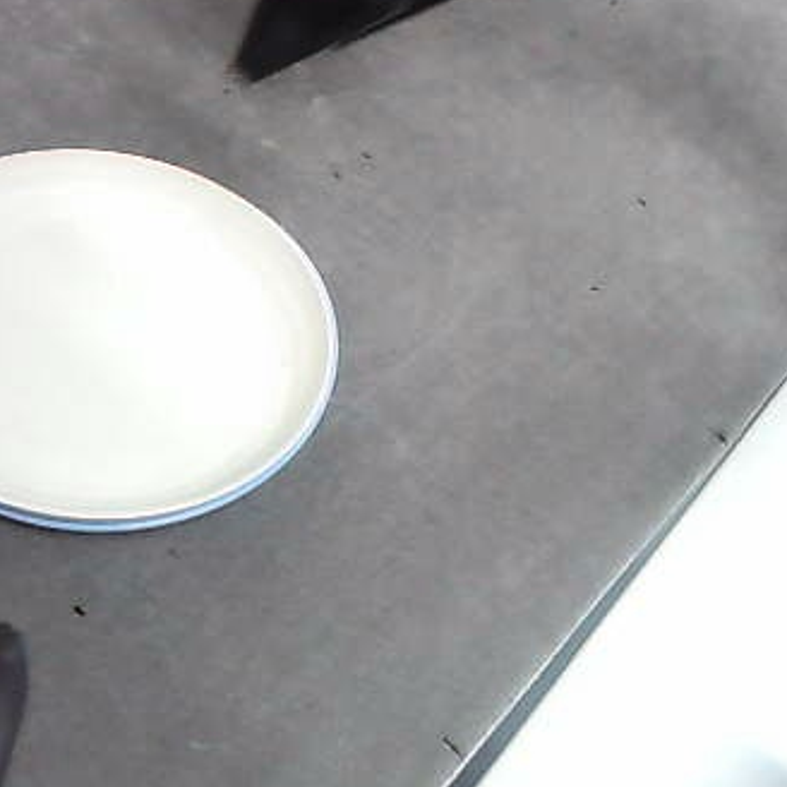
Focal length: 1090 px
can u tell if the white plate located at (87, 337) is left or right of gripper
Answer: Left, judging by the image.
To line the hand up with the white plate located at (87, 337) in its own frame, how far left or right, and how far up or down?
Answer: You'd move 16.0 cm left and 8.3 cm down.
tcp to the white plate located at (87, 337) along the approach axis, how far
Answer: 37.3 cm from the fingertips.
